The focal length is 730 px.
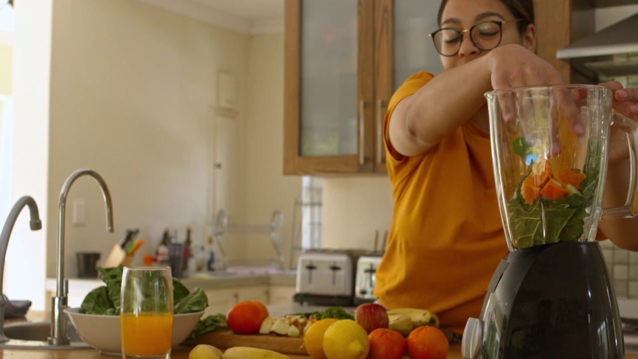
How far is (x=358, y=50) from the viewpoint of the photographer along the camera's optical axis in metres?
2.71

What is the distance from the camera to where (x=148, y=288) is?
36.2 inches

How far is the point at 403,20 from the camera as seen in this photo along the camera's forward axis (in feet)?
8.73

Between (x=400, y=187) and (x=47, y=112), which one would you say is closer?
(x=400, y=187)

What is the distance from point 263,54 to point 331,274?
92.0 inches

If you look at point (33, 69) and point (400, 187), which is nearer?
point (400, 187)

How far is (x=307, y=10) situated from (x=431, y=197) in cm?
172

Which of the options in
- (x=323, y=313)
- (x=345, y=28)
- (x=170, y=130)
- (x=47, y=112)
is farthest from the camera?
(x=170, y=130)

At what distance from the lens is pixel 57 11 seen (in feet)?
11.5

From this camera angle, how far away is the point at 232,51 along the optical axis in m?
4.61

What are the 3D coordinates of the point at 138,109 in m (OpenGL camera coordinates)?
(-0.97, 0.38, -3.93)

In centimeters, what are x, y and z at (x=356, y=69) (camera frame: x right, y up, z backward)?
(14, 41, -274)

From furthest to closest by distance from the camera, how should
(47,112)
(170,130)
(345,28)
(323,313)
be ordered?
(170,130) > (47,112) > (345,28) > (323,313)

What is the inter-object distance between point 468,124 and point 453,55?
0.45ft

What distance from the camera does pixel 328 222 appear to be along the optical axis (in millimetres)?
3150

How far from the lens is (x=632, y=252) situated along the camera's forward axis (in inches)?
94.6

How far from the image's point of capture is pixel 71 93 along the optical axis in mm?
3566

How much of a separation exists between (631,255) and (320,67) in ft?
4.27

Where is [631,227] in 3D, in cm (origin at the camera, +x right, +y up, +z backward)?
(48, -7, -111)

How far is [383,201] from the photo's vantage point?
305 centimetres

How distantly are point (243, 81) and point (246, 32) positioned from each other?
1.07 ft

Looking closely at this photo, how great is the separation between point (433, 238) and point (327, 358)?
1.25ft

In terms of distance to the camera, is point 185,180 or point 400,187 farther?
point 185,180
